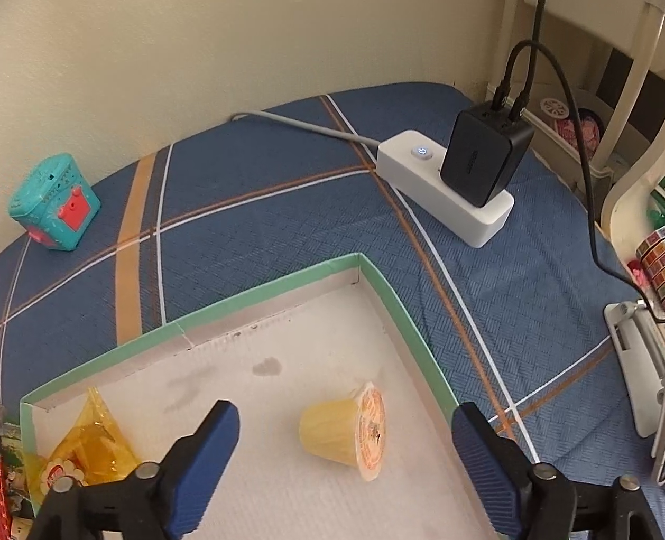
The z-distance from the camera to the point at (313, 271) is 19 centimetres.
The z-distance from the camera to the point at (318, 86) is 36 centimetres.
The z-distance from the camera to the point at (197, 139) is 33 centimetres.
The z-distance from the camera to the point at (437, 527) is 13 centimetres.
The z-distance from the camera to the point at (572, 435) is 14 centimetres.
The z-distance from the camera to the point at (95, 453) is 12 centimetres.
